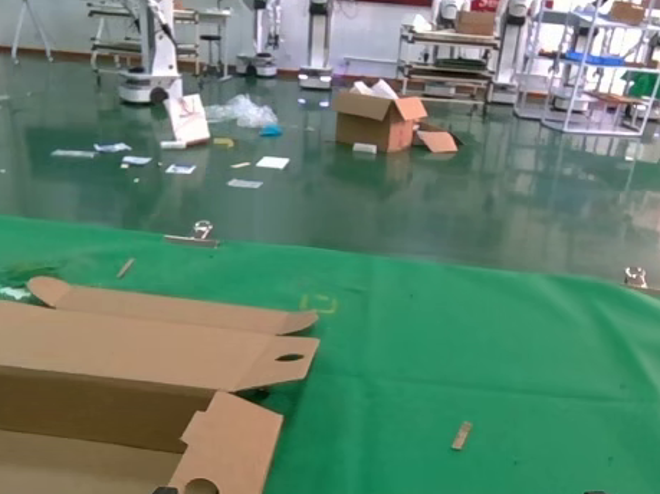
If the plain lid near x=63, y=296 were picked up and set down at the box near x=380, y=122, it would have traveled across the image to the right.
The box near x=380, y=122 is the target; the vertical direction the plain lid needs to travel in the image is up.
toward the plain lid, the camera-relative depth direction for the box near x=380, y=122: closer
